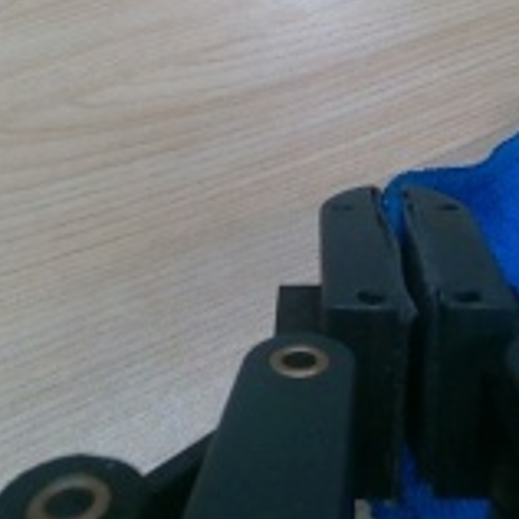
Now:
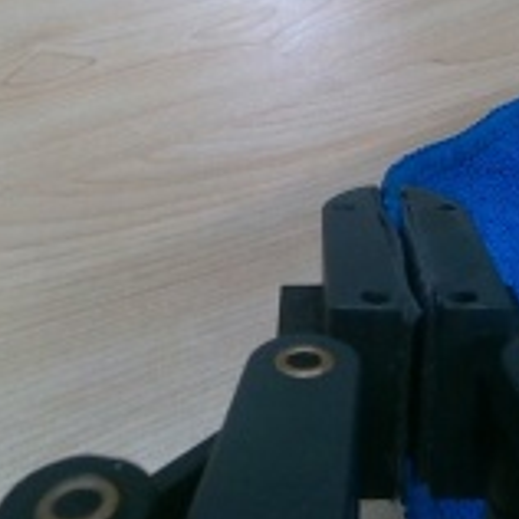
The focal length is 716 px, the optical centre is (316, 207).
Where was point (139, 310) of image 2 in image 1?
[59, 275]
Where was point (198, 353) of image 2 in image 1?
[123, 322]
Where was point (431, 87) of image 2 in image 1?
[406, 13]
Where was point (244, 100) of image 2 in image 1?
[191, 34]
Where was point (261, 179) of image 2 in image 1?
[205, 123]
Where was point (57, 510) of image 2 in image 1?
on the gripper
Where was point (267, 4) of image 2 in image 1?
out of view
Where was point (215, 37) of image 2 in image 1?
out of view
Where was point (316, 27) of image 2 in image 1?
out of view
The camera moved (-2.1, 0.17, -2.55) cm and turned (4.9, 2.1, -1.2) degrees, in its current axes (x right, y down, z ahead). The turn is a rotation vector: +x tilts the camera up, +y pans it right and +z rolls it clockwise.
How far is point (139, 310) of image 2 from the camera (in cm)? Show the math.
In image 1: (59, 275)
Lens distortion: small
Corrected for the turn = (59, 275) rotated by (-4.9, -2.1, 1.2) degrees = (24, 333)
Parallax in x = 24 - 139 = -115 px
Pixels from centre = 24 - 316 = -292 px
Depth = (focal length * move right - pixels from centre * move ahead) / parallax = (716 * (-2.1) - (-292) * (-2.55)) / (-115) = (-1503.6 - 744.6) / (-115) = -2248.2 / (-115) = 19.5 cm
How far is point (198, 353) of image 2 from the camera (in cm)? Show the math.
In image 1: (123, 322)
Lens distortion: small
Corrected for the turn = (123, 322) rotated by (-4.9, -2.1, 1.2) degrees = (88, 383)
Parallax in x = 88 - 198 = -110 px
Pixels from centre = 88 - 316 = -228 px
Depth = (focal length * move right - pixels from centre * move ahead) / parallax = (716 * (-2.1) - (-228) * (-2.55)) / (-110) = (-1503.6 - 581.4) / (-110) = -2085 / (-110) = 19.0 cm
